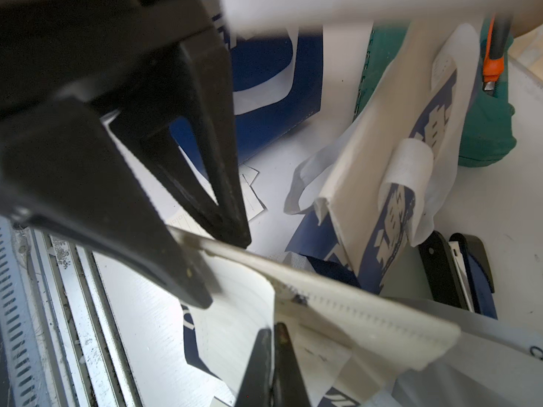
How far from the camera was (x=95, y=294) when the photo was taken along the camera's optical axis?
0.334 m

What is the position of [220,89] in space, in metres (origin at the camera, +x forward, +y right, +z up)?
(0.098, -0.020, 0.042)

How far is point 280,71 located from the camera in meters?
0.272

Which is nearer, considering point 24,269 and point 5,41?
point 5,41

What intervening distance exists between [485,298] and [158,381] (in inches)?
15.29

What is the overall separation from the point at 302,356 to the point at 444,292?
10.26 inches

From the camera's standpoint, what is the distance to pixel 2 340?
322 millimetres

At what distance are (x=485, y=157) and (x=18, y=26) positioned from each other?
1.424 feet

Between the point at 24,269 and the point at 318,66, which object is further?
the point at 24,269

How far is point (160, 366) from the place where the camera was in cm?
30.4

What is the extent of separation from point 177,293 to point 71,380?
0.333 meters

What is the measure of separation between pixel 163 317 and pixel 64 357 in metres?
0.129

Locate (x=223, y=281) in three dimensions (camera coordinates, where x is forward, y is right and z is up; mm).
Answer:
(108, -21, -32)

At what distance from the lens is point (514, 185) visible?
346 millimetres

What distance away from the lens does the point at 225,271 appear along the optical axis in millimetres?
103

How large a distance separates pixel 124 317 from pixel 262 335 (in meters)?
0.314

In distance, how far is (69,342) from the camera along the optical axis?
31.8 centimetres

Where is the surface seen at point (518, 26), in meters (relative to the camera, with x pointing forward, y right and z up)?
(0.400, 0.394, 0.264)

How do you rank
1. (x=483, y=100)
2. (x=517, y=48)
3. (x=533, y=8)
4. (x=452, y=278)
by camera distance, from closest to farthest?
(x=452, y=278)
(x=483, y=100)
(x=533, y=8)
(x=517, y=48)

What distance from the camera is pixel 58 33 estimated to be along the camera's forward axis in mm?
60

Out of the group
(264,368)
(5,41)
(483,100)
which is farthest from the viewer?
(483,100)

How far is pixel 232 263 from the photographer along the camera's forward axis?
0.324ft

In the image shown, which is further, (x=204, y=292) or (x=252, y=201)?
(x=252, y=201)
